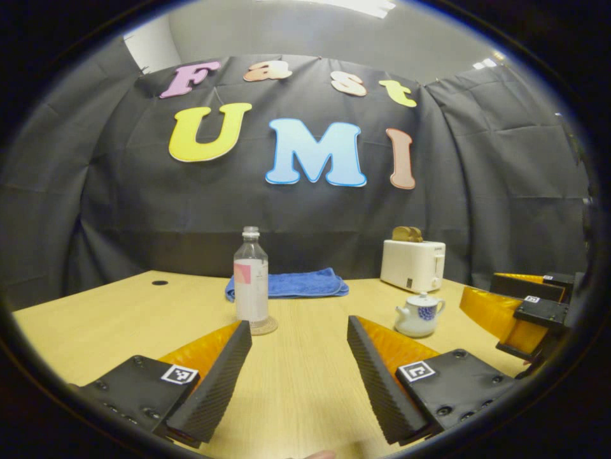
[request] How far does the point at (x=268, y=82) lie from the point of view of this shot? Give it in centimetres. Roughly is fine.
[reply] 72 centimetres
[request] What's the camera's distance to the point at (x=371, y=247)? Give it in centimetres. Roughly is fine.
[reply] 75 centimetres
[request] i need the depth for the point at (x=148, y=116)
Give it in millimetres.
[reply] 619 millimetres
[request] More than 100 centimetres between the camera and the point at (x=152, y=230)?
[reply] nope
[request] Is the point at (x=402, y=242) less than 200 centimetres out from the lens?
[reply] yep
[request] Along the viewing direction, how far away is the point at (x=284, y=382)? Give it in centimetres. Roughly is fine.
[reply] 19 centimetres
